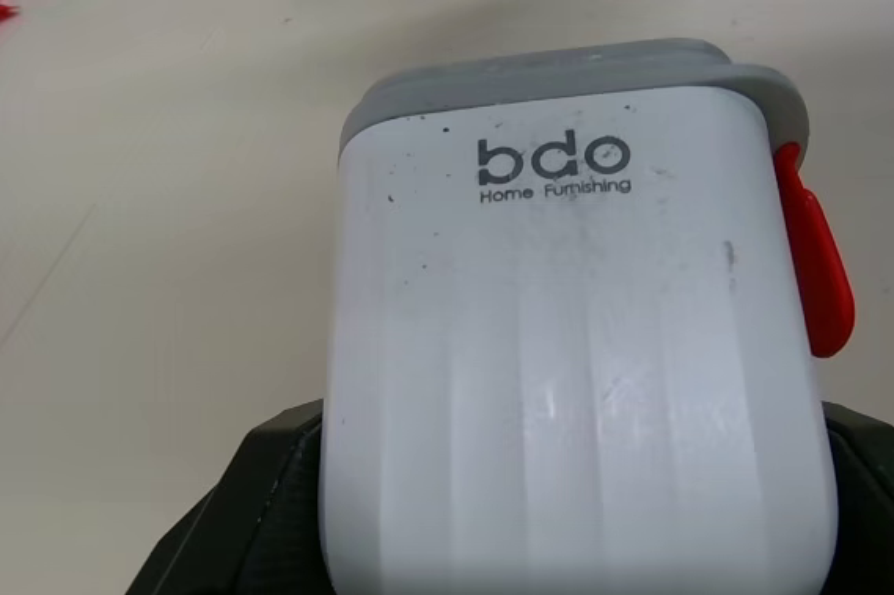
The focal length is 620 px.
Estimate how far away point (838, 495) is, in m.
0.07
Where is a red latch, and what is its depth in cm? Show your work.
Position in the image: (825, 291)
Edges: (796, 144), (838, 352)
Size in the image = √((838 - 796)² + (352 - 144)²) = 212 px
True size ≈ 3.1 cm
Depth = focal length × true size / size in the image = 620 × 3.1 / 212 = 9.1 cm
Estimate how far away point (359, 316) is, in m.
0.07
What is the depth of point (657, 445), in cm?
6.4
